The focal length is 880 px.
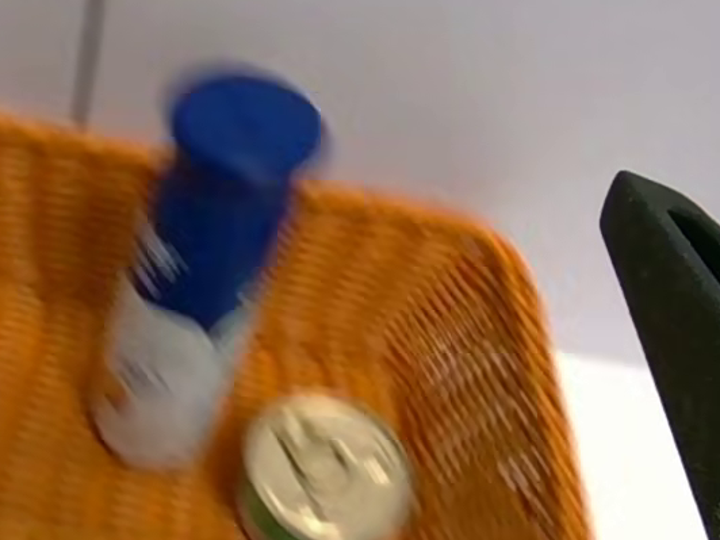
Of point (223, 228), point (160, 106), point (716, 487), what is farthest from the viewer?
point (160, 106)

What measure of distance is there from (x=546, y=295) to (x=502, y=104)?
130 millimetres

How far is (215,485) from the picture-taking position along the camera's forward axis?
1.236ft

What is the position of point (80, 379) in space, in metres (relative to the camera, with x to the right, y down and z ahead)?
(-0.128, 0.050, 0.389)

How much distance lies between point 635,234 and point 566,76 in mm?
277

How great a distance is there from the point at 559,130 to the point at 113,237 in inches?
8.09

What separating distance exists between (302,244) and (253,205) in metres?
0.155

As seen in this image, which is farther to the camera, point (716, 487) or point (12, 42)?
point (12, 42)

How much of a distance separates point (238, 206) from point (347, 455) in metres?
0.146

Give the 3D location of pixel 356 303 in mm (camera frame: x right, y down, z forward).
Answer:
(-4, 16, 438)

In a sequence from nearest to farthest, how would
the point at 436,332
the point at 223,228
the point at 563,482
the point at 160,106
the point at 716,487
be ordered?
the point at 716,487, the point at 223,228, the point at 563,482, the point at 160,106, the point at 436,332

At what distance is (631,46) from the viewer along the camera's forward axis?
38.1 centimetres

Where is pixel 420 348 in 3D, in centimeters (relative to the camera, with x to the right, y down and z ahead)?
(2.6, 3.8, 43.9)

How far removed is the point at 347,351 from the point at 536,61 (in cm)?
16.5

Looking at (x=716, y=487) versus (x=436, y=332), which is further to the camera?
(x=436, y=332)

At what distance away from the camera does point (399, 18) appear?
0.359 m

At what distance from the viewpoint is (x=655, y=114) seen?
15.96 inches

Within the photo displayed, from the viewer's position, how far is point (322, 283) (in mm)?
429

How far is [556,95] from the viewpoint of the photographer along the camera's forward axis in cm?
39.3

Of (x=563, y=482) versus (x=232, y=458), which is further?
(x=232, y=458)

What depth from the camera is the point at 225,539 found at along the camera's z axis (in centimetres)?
36.2

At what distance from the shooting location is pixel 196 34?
354mm

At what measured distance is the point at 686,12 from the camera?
14.67 inches
